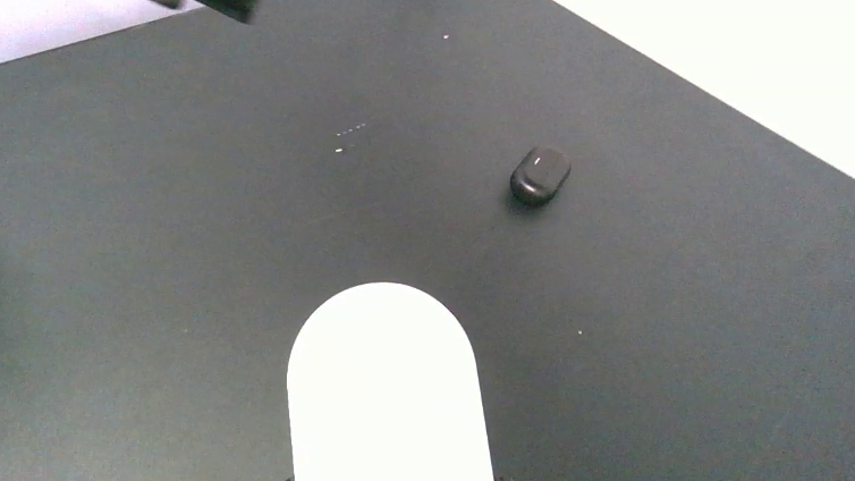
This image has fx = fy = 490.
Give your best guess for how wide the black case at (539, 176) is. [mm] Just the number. 39
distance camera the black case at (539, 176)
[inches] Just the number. 15.9
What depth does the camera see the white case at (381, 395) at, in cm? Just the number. 10.1
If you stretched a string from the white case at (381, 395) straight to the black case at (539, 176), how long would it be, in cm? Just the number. 33.9
